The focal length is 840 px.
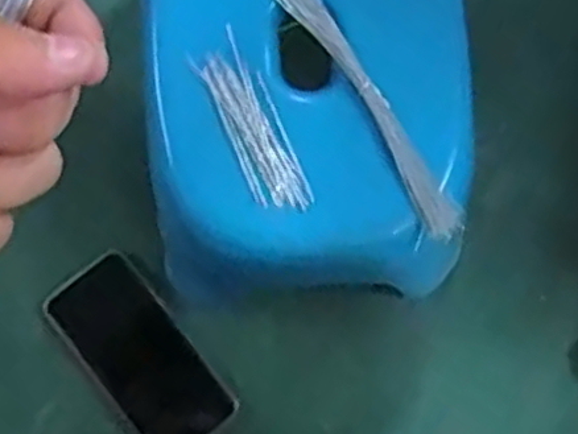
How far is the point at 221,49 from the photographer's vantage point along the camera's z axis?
520 mm

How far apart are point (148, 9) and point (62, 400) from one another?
1.072 feet

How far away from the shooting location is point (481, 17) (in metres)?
0.714

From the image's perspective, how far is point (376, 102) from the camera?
0.509 metres

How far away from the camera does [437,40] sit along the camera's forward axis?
53.0 cm

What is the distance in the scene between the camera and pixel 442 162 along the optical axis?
0.514 meters

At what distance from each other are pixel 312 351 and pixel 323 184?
0.205m

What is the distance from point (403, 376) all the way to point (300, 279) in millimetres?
173

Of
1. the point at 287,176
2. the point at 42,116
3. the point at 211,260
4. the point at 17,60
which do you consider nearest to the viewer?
the point at 17,60

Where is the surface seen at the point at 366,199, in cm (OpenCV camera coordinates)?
(4.7, -1.1, 51.8)

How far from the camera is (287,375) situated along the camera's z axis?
0.672 m

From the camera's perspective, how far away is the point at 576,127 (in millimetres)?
704

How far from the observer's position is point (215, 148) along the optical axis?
1.682 feet

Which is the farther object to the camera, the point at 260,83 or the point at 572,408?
the point at 572,408

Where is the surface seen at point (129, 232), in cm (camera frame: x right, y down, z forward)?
(-13.6, 1.4, 72.5)

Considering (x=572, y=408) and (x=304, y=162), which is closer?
(x=304, y=162)

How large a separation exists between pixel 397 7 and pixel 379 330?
26.6 centimetres

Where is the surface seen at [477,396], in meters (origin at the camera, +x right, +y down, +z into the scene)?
(0.148, 0.142, 0.671)

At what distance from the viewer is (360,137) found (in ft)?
1.674

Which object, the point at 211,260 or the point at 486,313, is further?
the point at 486,313

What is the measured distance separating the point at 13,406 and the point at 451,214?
40.4 centimetres

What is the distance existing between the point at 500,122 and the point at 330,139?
0.246 meters

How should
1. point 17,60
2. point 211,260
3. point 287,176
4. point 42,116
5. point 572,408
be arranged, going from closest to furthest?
point 17,60
point 42,116
point 287,176
point 211,260
point 572,408
